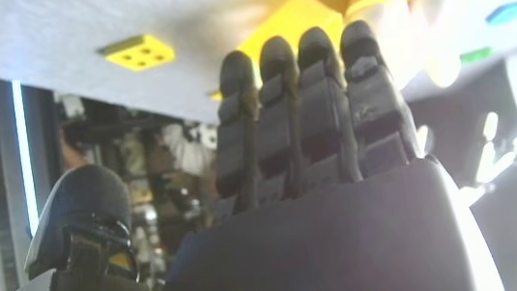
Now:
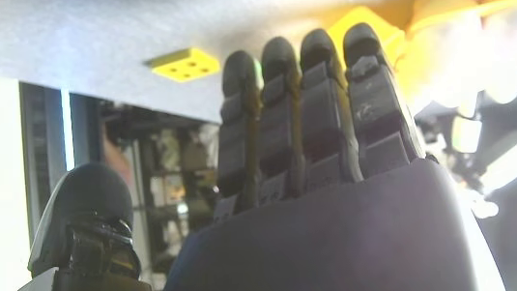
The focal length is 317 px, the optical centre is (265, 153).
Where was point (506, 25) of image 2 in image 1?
[430, 7]
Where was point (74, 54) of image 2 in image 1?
[25, 42]
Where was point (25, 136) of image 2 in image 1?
out of view
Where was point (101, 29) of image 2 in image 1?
[52, 14]
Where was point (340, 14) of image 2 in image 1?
[284, 0]
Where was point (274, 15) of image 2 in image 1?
[223, 1]
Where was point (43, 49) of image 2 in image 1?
out of view
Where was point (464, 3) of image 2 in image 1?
out of view
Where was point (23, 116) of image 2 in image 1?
out of view
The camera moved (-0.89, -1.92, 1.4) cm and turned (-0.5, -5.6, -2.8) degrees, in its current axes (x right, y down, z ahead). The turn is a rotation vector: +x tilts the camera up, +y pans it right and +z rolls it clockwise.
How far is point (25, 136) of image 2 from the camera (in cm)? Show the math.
Same point in image 1: out of view, so can't triangulate
Depth ≈ 43.0 cm
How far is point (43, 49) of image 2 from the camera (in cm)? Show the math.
Same point in image 1: out of view, so can't triangulate
Depth ≈ 21.8 cm
